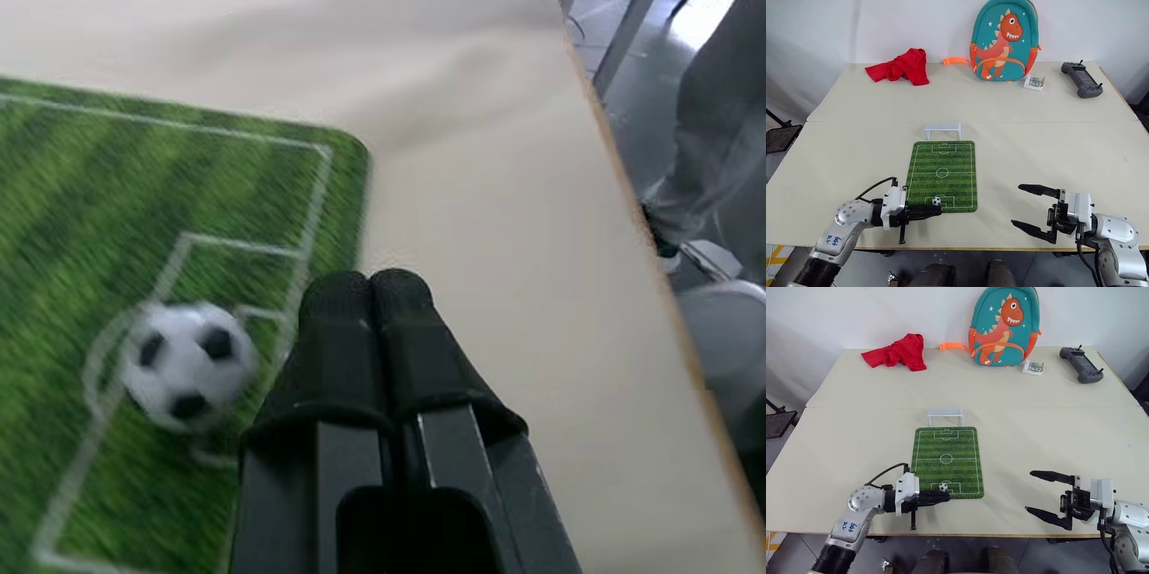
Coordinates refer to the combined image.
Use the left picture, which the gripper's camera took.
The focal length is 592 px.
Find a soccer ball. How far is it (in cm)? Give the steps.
Pixel: (188, 362)
Edge pixels: (145, 415), (224, 309)
Size in the image = sqrt((224 - 145)^2 + (415 - 309)^2) = 132 px
Actual size: about 2.5 cm
Depth = focal length * actual size / size in the image = 592 * 2.5 / 132 = 11.2 cm
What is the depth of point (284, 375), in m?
0.076
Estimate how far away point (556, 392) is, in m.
0.126
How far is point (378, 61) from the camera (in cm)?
23.7
